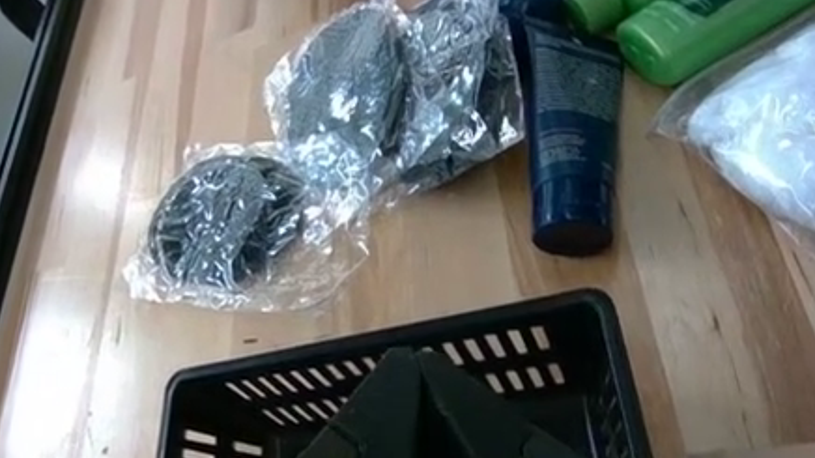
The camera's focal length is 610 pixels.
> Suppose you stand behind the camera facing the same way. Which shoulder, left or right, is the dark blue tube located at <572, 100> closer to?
right
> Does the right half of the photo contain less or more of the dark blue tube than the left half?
more
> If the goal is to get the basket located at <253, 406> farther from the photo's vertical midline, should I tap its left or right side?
right
